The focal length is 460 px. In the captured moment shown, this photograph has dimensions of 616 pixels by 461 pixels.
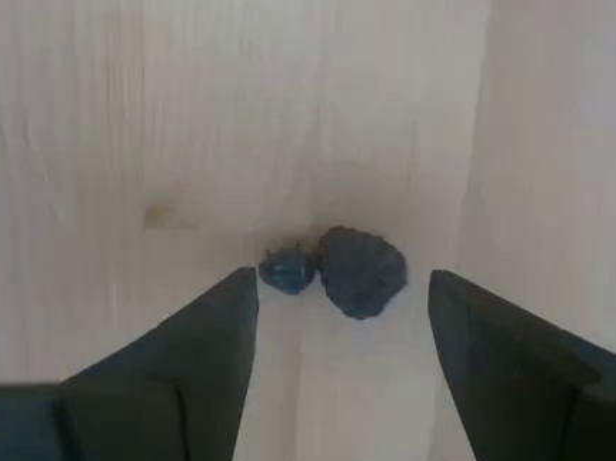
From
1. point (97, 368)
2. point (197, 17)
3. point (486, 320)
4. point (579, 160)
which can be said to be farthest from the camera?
point (579, 160)

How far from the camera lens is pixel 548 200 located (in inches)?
5.78

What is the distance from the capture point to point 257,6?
0.126 meters

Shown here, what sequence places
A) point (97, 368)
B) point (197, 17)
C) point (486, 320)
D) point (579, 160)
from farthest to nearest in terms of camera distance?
point (579, 160), point (197, 17), point (486, 320), point (97, 368)

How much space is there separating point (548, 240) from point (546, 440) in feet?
0.312

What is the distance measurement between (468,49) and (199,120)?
0.081 meters

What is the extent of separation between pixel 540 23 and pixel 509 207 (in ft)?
0.184

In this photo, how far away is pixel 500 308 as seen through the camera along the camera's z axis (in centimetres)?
8.4

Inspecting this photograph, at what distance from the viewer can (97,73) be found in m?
0.123

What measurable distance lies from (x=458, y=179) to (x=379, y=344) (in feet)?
0.186

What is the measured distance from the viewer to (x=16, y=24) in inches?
4.67

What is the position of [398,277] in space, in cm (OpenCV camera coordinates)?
(2.6, 1.4, 13.5)

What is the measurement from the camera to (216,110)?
0.424 feet

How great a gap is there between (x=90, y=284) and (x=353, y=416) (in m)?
0.090

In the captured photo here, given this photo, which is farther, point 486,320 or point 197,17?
point 197,17

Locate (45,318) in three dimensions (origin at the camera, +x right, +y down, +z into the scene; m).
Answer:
(-0.075, 0.025, 0.131)

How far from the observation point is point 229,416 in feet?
0.265

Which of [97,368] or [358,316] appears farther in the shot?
[358,316]

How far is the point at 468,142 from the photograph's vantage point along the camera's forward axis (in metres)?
0.141

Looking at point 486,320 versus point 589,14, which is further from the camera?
point 589,14

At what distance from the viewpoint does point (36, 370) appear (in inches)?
5.24

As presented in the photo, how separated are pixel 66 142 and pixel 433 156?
0.105 m

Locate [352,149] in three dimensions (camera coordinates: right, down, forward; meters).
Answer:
(0.013, -0.024, 0.136)
